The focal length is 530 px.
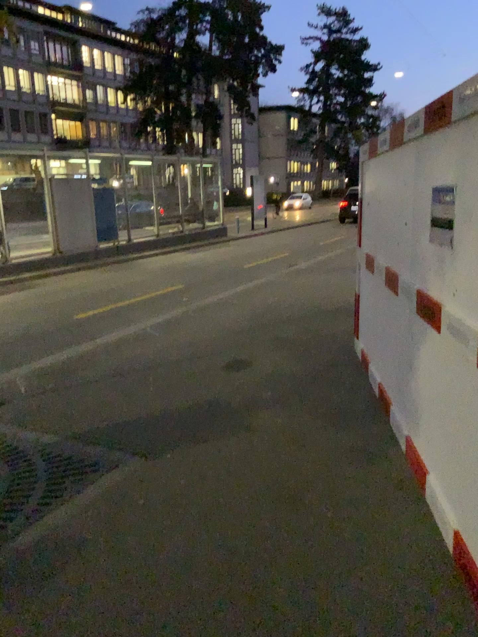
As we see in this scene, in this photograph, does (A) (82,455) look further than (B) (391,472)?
Yes

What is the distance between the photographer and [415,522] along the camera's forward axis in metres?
2.72

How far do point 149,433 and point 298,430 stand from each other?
3.61 ft

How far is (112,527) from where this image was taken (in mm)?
2799

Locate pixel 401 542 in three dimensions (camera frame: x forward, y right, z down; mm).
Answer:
(2576, 794, 1126)

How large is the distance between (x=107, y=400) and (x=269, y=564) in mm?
2455

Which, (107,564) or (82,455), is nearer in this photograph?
(107,564)

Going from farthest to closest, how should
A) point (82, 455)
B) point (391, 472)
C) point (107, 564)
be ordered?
point (82, 455)
point (391, 472)
point (107, 564)

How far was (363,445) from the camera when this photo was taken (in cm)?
357

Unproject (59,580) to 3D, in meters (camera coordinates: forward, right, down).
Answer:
(2.42, -0.82, 1.23)

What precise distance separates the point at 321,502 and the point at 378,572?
593 millimetres

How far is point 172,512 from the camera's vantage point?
2910 mm

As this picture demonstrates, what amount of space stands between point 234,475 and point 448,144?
2205mm

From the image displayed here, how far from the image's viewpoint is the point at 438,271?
8.66ft

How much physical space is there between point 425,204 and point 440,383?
929 millimetres

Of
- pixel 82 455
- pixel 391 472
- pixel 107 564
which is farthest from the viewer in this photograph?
pixel 82 455

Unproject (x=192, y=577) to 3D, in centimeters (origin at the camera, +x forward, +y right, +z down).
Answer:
(241, -21, 121)

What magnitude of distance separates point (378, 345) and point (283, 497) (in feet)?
5.68

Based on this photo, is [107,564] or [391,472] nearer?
[107,564]

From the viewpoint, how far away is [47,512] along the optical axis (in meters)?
2.96

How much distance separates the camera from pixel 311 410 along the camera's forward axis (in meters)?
4.19

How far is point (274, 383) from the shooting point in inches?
189

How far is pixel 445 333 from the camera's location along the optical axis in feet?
8.41
